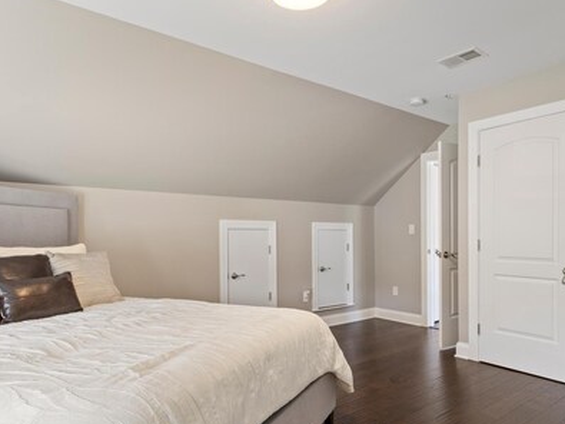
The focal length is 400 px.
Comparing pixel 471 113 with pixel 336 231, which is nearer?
pixel 471 113

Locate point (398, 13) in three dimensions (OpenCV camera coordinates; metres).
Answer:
(0.68, -1.15, 2.43)

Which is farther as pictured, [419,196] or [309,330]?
[419,196]

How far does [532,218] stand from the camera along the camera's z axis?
3147mm

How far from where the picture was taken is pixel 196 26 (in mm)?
2621

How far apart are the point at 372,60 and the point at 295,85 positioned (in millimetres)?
685

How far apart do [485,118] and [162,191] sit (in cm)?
300

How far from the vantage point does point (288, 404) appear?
1.77m

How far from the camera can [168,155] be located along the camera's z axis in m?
3.58

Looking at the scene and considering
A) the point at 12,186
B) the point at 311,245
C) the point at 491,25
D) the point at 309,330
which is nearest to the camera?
the point at 309,330

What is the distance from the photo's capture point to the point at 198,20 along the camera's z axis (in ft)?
8.39

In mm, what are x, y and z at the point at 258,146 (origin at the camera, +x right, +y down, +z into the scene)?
(-217, -602, 3904)

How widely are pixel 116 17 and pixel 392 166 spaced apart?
3.48m

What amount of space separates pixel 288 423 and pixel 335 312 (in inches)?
137

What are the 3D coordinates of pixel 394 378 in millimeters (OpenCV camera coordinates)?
(893, 1330, 3067)

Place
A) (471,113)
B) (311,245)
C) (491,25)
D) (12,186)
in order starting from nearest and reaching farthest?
(491,25)
(12,186)
(471,113)
(311,245)

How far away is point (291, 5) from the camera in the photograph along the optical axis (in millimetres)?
2138

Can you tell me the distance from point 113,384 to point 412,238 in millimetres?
4502

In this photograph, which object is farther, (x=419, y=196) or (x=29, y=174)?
(x=419, y=196)

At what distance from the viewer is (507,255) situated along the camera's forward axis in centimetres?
330

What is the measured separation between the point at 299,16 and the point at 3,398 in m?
2.34

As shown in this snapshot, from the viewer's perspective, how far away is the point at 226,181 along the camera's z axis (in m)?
4.13

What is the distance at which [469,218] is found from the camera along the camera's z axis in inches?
141
